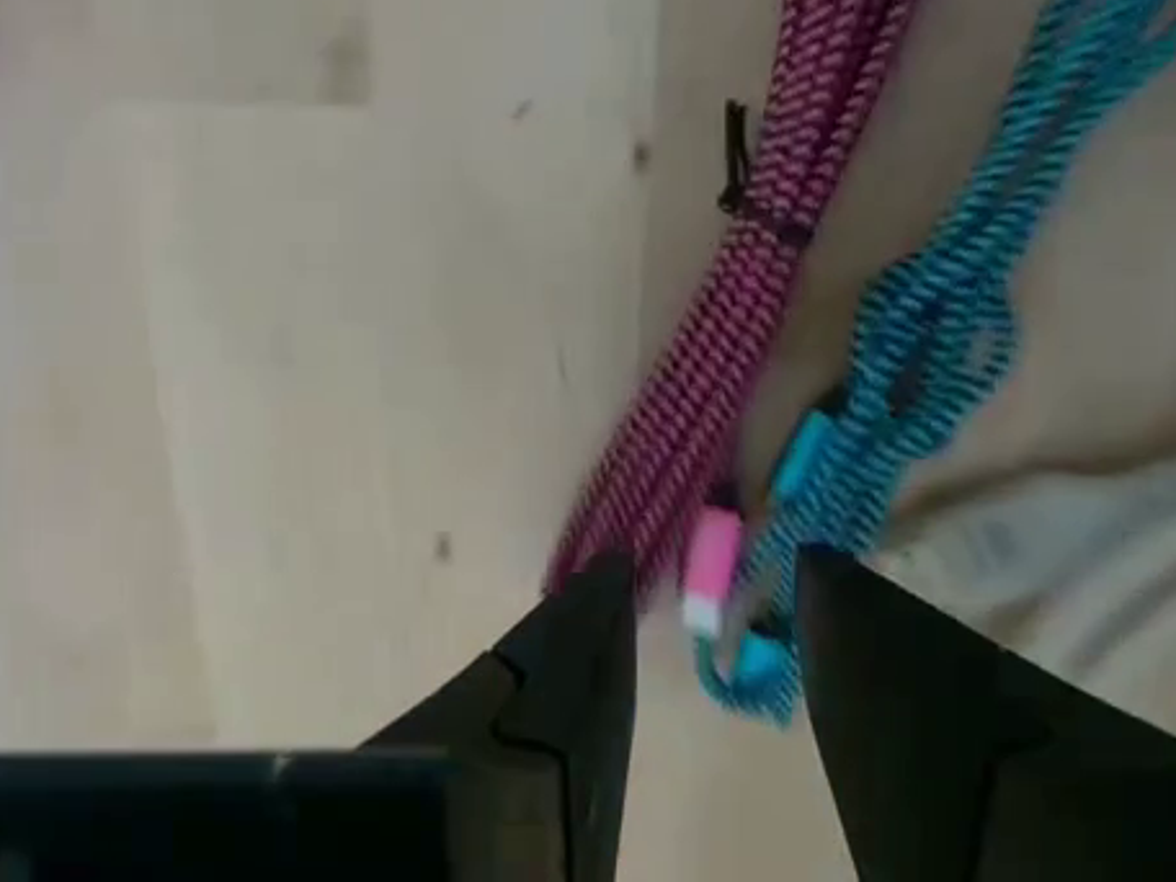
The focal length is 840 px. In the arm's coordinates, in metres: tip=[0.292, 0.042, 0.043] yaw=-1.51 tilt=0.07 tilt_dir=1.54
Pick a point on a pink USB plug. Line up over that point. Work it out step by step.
Pink USB plug: pixel (710, 568)
Spot straight below the gripper: (707, 441)
Gap right in the picture ~ 0.001 m
Gap up in the picture ~ -0.024 m
Picture right, in the arm's axes = (cos(yaw), sin(yaw)) = (cos(-1.51), sin(-1.51)) = (0.061, -0.998)
Picture up, in the arm's axes = (-sin(yaw), cos(yaw)) = (0.998, 0.061)
Move = gap right * picture right + gap up * picture up = 0.001 * (0.061, -0.998) + (-0.024) * (0.998, 0.061) = (-0.024, -0.002) m
Goal = tip + move = (0.292, 0.042) + (-0.024, -0.002) = (0.268, 0.040) m
Length of the move = sqrt((-0.024)**2 + (-0.002)**2) = 0.024 m
Lined up already (within 0.02 m)? 0.024 >= 0.02, so no
